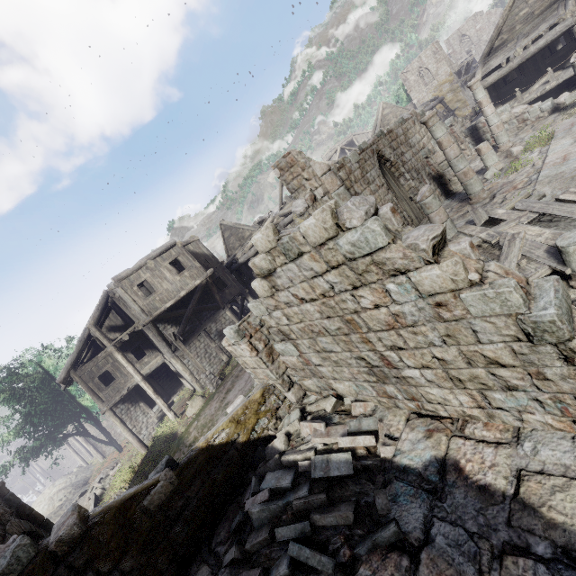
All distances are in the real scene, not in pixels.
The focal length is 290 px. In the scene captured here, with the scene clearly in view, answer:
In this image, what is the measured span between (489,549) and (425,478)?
42.6 inches

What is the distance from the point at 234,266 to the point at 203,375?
11.2 meters

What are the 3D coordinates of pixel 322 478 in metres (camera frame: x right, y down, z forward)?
(0.59, 3.23, 4.89)

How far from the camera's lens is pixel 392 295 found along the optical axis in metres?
3.95

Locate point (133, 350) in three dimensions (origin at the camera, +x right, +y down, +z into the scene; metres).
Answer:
(-13.08, 5.30, 24.41)

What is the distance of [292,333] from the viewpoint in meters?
6.30

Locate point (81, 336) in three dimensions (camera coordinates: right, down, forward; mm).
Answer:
(-13559, 3161, 18906)

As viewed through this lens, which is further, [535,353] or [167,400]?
[167,400]

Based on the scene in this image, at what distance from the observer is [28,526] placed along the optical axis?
36.5 ft

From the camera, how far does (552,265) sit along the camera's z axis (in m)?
5.57

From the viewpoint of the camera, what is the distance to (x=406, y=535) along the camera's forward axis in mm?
3838

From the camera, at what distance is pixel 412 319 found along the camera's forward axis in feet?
13.1

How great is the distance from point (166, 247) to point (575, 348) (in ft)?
62.5

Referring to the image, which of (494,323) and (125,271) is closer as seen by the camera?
(494,323)

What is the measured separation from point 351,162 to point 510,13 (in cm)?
1692

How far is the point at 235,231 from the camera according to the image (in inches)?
1058

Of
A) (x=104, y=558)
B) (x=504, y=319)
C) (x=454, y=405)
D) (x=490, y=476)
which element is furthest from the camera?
(x=104, y=558)

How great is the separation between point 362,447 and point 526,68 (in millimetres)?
25316

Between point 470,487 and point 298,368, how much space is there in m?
3.94

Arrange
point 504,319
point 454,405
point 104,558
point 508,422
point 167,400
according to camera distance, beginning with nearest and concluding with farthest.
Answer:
point 504,319, point 508,422, point 454,405, point 104,558, point 167,400

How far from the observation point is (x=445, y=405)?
15.4ft

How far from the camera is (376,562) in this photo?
381cm
